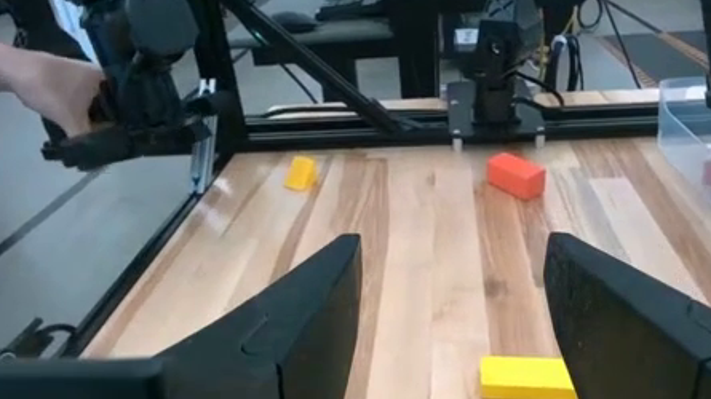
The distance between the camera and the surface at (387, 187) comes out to 60.5 cm.
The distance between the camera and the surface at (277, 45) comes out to 66.6 cm.
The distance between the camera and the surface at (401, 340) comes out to 39.9 cm.
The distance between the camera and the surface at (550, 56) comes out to 139.3 cm.
